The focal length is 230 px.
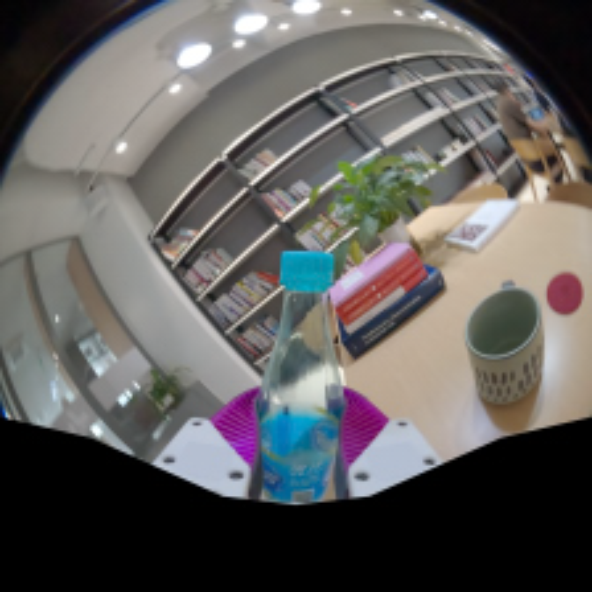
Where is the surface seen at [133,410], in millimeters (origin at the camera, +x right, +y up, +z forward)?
(-1623, -1149, 1615)

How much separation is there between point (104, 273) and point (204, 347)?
1558 mm

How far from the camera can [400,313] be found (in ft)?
1.40

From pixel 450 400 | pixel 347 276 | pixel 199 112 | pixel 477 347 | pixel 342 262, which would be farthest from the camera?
pixel 199 112

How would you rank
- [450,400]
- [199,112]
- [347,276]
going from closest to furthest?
1. [450,400]
2. [347,276]
3. [199,112]

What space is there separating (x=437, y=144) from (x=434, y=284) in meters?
2.30

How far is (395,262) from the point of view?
42.3 centimetres

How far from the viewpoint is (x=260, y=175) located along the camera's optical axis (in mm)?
1659

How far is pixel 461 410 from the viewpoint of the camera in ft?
0.62

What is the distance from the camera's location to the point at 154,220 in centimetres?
214.9

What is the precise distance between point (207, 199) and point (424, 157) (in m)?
2.11

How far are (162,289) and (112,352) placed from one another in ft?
4.27

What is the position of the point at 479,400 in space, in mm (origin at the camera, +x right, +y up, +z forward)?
(210, -121, 177)

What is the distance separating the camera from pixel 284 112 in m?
1.54

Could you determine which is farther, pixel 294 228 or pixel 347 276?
pixel 294 228

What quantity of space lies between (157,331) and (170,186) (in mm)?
1576

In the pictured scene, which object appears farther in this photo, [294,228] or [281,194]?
[294,228]

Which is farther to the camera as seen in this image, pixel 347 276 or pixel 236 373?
pixel 236 373

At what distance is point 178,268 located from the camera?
210.7cm

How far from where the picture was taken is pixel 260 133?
168.6cm

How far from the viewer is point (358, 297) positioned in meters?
0.44

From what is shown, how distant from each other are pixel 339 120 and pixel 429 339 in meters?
1.90

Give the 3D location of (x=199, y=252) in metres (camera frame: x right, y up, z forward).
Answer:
(-0.992, 0.436, 2.180)
